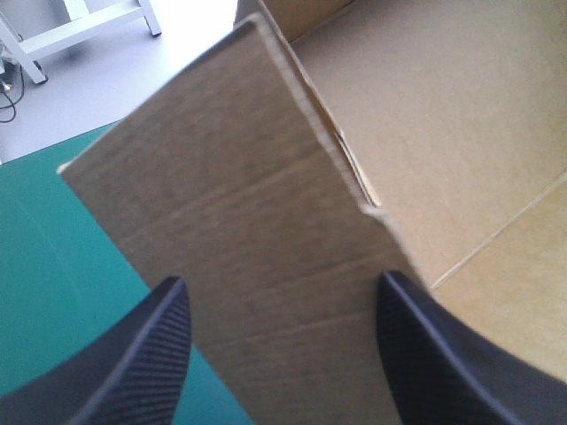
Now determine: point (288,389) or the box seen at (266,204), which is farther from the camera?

Point (288,389)

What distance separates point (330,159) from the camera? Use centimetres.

11.1 cm

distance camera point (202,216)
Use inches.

5.2 in

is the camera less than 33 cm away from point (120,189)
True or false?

True

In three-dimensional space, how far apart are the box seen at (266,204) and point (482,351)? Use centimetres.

6.4 cm

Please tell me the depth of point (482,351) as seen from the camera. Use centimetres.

7.9 cm

